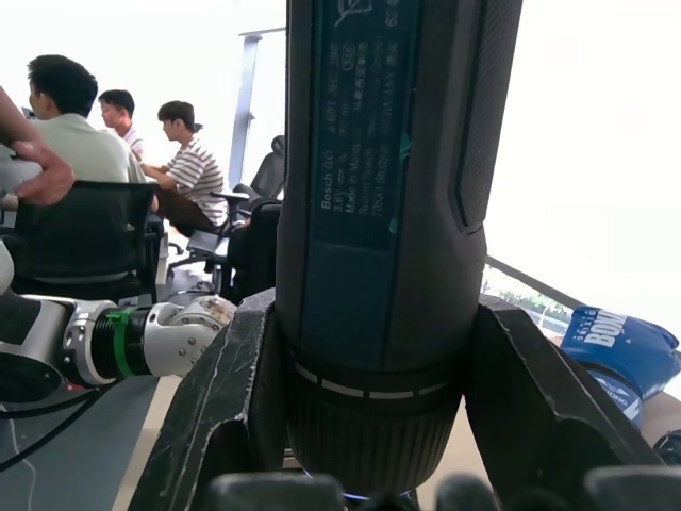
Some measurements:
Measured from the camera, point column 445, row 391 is 0.077 meters away.
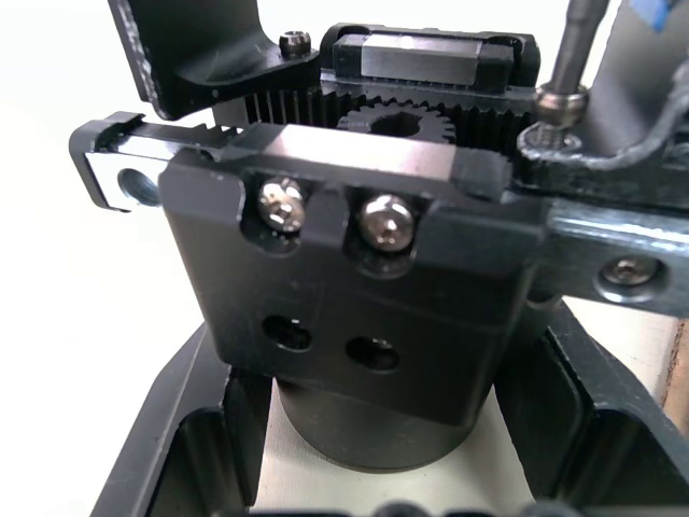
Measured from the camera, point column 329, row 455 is 0.081 meters away.
